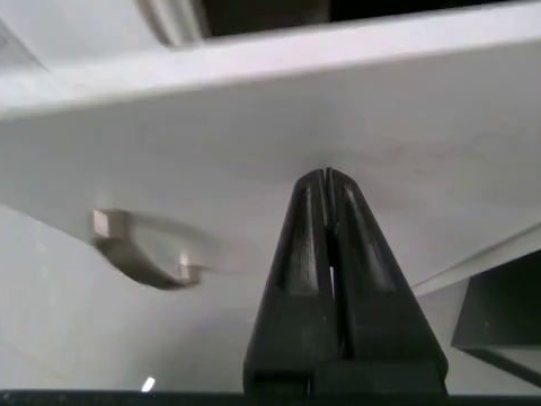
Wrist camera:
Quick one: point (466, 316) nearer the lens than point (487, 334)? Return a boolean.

False

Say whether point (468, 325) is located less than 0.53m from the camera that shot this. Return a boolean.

False

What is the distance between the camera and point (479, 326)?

~0.765m.

